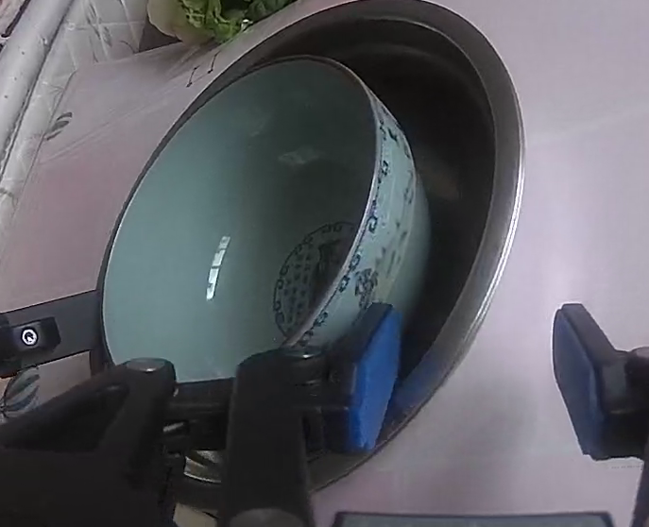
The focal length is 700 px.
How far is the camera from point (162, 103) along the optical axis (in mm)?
399

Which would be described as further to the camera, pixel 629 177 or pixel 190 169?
pixel 190 169

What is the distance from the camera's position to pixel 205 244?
0.725ft

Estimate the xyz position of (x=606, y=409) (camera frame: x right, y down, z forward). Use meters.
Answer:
(0.038, 0.021, 0.092)

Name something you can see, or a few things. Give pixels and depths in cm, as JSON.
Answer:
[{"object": "steel bowl", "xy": [492, 109], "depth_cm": 16.0}, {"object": "ceramic bowl", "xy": [237, 184], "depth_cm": 22.0}]

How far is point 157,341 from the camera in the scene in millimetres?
205

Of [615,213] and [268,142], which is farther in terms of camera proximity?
[268,142]

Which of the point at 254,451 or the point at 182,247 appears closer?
the point at 254,451

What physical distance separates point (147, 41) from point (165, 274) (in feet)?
1.441

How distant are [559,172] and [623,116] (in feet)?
0.087

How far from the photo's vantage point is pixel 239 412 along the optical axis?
8.5cm

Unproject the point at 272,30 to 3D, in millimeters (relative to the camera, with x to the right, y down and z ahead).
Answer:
(-31, -125, 372)

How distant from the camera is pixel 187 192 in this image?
8.61 inches

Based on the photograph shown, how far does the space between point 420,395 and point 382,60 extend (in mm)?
107

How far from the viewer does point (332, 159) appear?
0.685 ft

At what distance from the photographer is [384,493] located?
0.658ft

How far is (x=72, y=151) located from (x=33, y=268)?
88 mm

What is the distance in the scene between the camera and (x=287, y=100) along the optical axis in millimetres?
205
